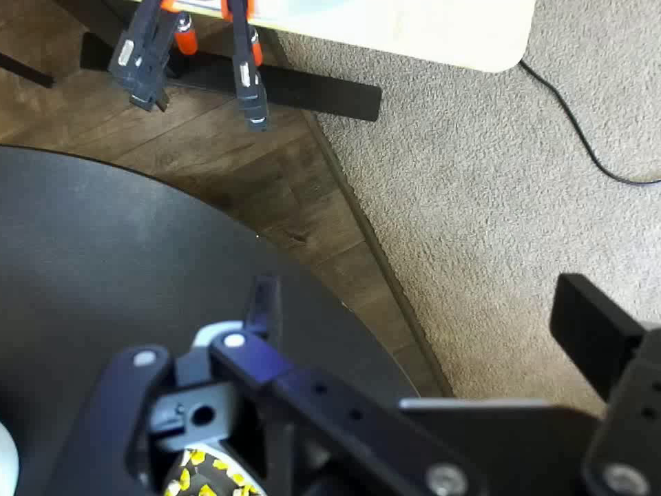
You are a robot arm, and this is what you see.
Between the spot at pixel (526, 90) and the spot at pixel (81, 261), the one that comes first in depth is the spot at pixel (81, 261).
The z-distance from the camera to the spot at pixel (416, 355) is 126.0cm.
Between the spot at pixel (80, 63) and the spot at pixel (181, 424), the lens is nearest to the spot at pixel (181, 424).
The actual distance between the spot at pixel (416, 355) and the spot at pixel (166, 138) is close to 80.6cm.
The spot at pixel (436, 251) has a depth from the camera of 119.8cm.
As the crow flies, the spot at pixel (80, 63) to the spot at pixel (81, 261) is 87.1cm.
